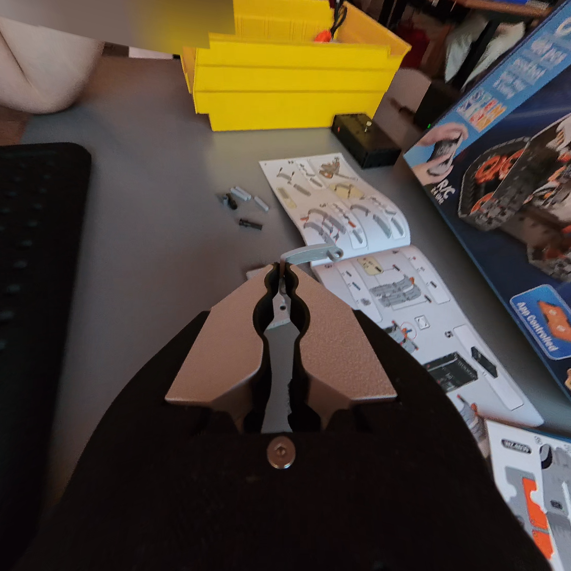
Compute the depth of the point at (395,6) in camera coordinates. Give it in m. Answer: It's 2.114 m away.
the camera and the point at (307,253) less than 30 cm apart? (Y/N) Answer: Y
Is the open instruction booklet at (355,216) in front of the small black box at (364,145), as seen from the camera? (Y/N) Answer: Y
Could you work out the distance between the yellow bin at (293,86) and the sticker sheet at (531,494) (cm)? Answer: ~46.3 cm
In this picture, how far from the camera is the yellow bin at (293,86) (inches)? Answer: Looks like 12.7 in.
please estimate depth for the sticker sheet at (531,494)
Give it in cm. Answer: Its depth is about 15.7 cm.
